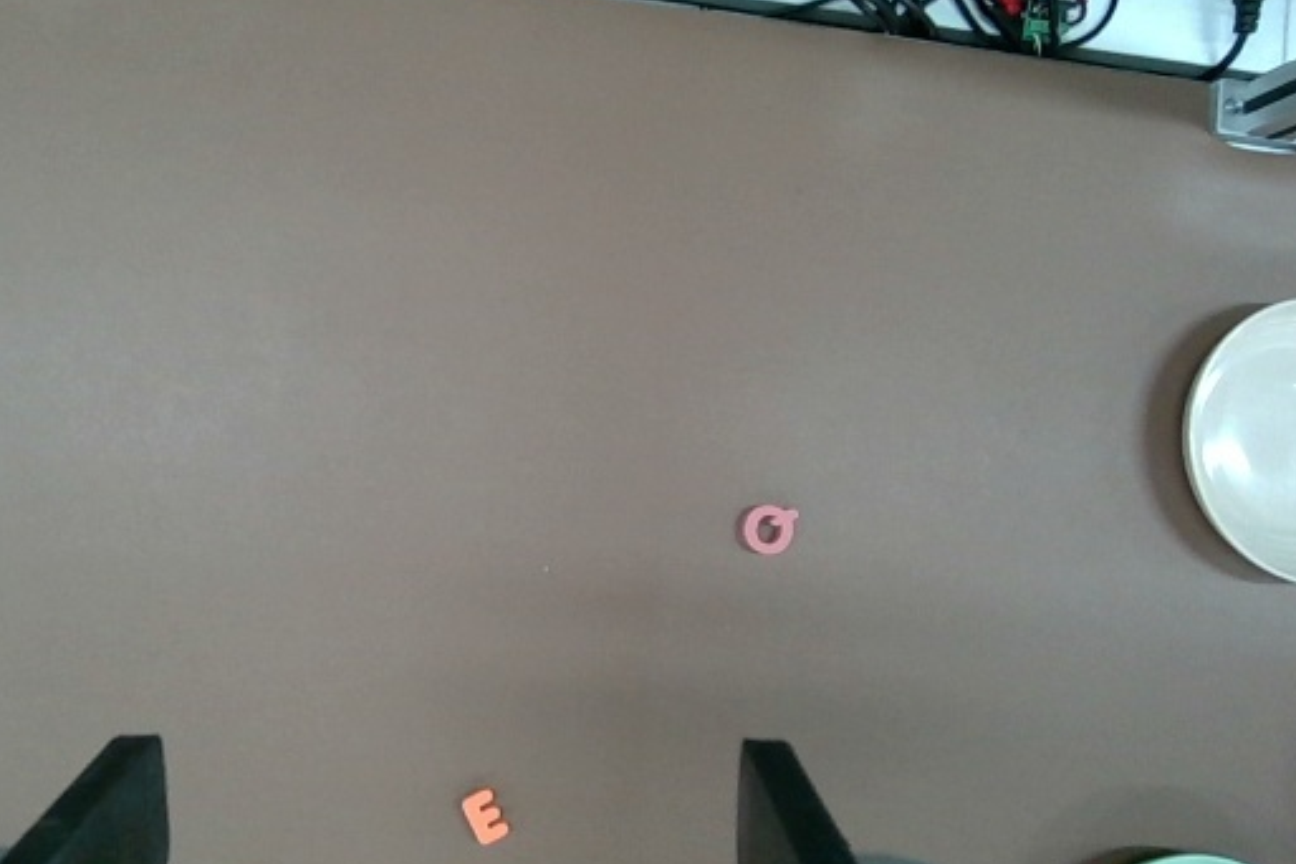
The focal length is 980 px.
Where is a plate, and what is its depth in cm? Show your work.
Position in the image: (1249, 415)
Endpoints: (1249, 317), (1249, 559)
Apparent size = 559 − 317 = 242 px
True size ≈ 16.8 cm
Distance from the camera = focal length × true size / apparent size = 980 × 16.8 / 242 = 68.0 cm
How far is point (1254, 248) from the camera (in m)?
0.70
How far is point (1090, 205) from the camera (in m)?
0.69
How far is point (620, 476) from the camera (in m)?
0.65
